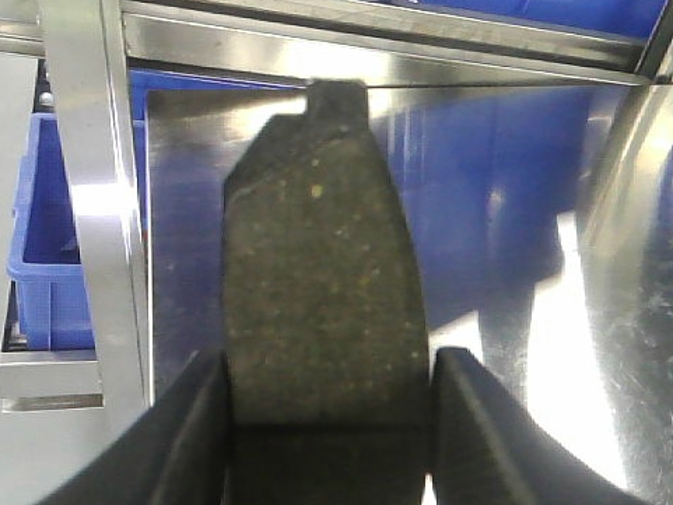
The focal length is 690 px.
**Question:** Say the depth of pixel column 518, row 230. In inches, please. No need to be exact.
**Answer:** About 21 inches.

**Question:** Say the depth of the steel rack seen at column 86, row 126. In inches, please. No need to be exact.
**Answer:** About 24 inches.

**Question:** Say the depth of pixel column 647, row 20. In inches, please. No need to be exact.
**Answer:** About 31 inches.

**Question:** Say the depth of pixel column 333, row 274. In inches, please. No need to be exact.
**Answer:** About 3 inches.

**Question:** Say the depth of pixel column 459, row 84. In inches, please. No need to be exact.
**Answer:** About 28 inches.

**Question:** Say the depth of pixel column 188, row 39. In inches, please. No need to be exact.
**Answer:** About 24 inches.

